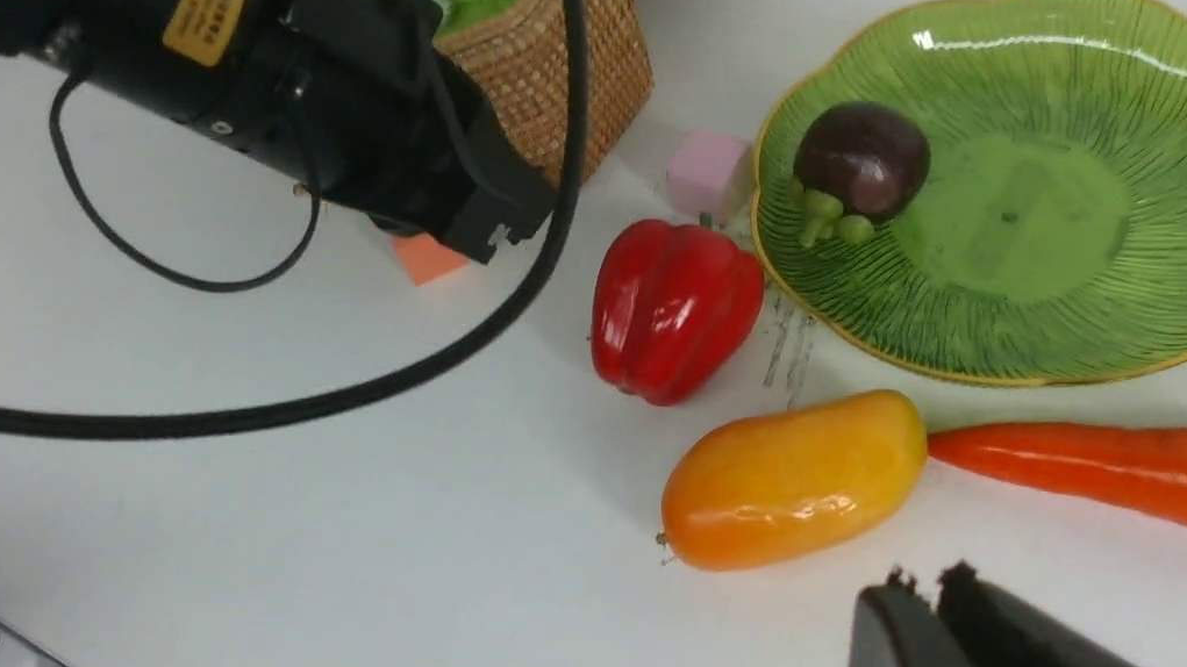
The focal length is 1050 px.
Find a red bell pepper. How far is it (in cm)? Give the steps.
Pixel: (678, 298)
Edges: (636, 394), (705, 229)
Apparent span = √((705 - 636)² + (394 - 229)²) = 179 px
Real span ≈ 8.5 cm
Distance from the camera = focal length × real span / apparent span = 1050 × 8.5 / 179 = 49.9 cm
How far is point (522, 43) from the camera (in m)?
0.529
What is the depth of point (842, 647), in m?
0.448
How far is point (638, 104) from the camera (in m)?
0.642
